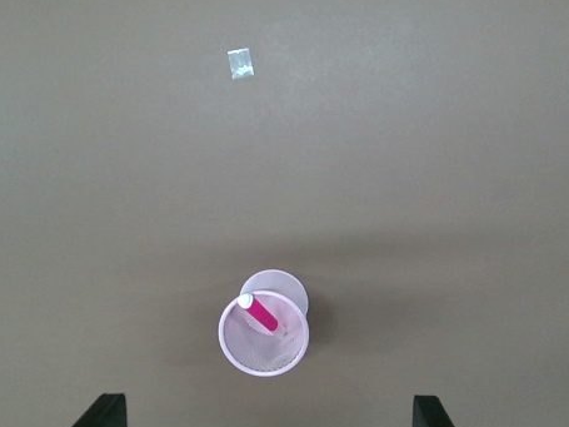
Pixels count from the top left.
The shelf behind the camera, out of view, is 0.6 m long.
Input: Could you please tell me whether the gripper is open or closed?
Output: The gripper is open, with its two dark fingers spread well apart.
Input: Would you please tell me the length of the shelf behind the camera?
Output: 0.6 m
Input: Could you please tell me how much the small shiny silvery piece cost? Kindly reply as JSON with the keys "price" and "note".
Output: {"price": null, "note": "The price can't be told from the photo."}
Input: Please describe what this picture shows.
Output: A view from above of a plain greyish-tan surface with a pale, round-rimmed container holding a bright pink and white stick-like object, a small shiny silvery piece further away, and two dark gripper fingers at the bottom edge.
